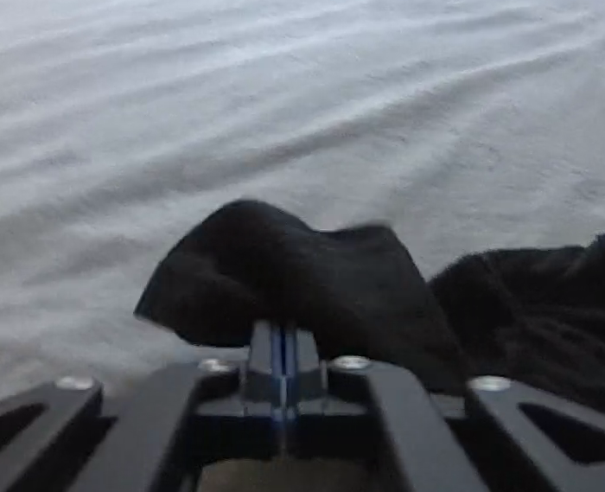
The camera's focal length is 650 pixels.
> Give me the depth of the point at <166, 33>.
44.9 cm
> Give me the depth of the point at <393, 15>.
50.6 cm
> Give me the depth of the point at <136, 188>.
26.7 cm
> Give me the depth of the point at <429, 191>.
27.5 cm
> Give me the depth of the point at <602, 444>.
7.9 cm
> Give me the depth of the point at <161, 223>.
24.6 cm
